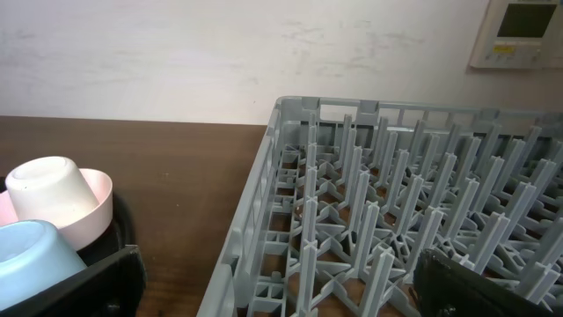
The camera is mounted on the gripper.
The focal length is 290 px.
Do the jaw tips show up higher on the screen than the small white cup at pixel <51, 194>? no
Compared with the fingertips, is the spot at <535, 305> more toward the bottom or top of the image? bottom
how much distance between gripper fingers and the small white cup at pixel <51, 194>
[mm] 288 millimetres
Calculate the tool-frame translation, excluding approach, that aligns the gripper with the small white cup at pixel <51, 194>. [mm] left by 224 millimetres / down by 77 millimetres
